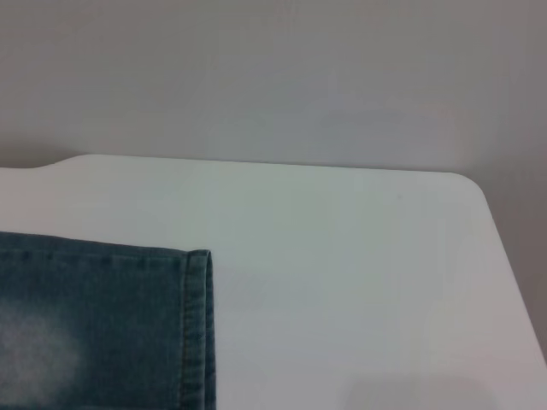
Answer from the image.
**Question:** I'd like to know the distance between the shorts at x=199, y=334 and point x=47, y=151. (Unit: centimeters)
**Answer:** Roughly 25.2 cm.

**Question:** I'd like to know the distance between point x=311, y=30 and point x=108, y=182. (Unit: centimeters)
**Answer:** Roughly 23.4 cm.

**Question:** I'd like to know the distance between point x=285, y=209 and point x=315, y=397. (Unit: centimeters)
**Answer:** Roughly 17.6 cm.

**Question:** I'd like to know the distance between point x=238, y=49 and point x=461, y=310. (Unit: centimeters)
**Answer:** Roughly 27.8 cm.

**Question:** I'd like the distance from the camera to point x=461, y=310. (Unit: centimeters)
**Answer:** 42.7 cm.

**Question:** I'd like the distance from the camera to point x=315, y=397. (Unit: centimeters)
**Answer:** That's 36.8 cm.

